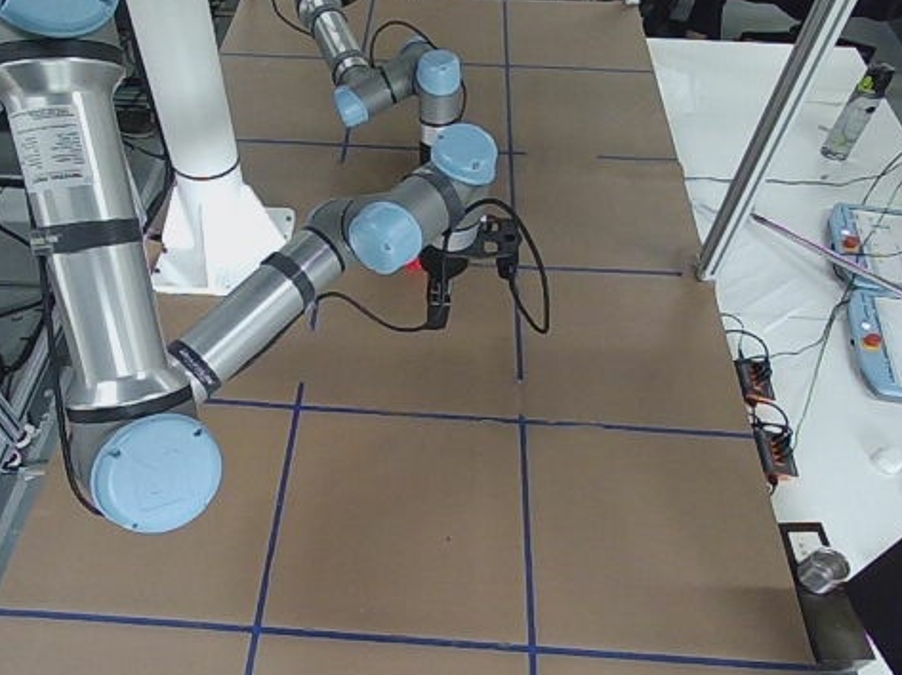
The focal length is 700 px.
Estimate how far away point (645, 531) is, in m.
1.12
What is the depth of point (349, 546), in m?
1.10
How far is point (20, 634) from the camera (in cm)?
102.0
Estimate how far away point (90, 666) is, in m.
1.00
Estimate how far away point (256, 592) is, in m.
1.06
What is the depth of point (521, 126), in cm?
177.5
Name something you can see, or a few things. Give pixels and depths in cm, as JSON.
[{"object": "metal cup", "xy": [820, 572], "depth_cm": 108.6}, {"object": "aluminium frame post", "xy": [794, 102], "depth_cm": 111.5}, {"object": "plastic bottle", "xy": [845, 136], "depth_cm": 181.2}]
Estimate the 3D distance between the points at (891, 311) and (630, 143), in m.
0.70
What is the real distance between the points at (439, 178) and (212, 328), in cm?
31.4
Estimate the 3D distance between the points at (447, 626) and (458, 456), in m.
0.30
